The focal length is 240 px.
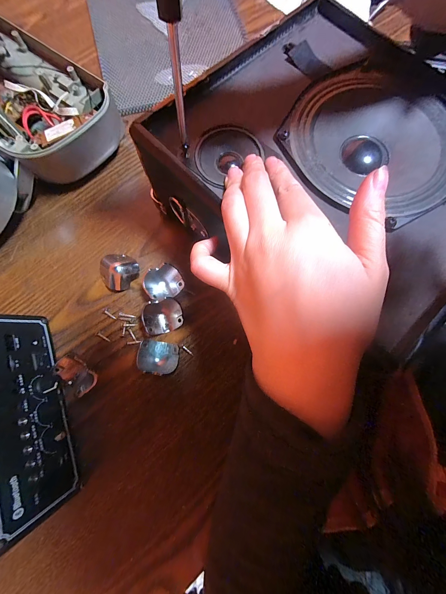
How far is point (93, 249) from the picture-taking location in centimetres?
24.6

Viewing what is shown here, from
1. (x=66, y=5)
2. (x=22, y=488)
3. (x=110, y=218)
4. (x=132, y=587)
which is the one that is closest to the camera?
(x=22, y=488)

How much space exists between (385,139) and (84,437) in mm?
355

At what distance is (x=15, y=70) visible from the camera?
0.829ft

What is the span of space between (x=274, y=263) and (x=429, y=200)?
5.36 inches

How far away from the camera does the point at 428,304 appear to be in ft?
0.483

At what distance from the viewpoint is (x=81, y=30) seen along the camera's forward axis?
30.0cm

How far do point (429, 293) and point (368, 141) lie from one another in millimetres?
131

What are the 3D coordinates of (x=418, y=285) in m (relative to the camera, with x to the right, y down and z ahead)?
(0.125, -0.007, 0.151)

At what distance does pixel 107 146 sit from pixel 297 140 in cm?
19.8

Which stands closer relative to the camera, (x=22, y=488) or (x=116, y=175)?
(x=22, y=488)

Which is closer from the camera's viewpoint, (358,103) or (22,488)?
(22,488)

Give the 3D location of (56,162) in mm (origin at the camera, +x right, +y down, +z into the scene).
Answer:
(-164, -133, 233)

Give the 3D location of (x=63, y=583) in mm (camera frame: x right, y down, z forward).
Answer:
(-120, 216, 178)

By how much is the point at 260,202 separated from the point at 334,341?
0.266ft

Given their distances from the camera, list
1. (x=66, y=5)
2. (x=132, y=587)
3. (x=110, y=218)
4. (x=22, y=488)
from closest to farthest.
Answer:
(x=22, y=488), (x=132, y=587), (x=110, y=218), (x=66, y=5)

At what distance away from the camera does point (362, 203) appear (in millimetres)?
116

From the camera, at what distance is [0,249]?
24.2 centimetres

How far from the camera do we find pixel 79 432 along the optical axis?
0.678 feet

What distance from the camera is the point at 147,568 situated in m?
0.181

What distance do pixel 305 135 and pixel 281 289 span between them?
0.134m

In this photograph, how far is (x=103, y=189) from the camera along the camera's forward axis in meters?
0.262
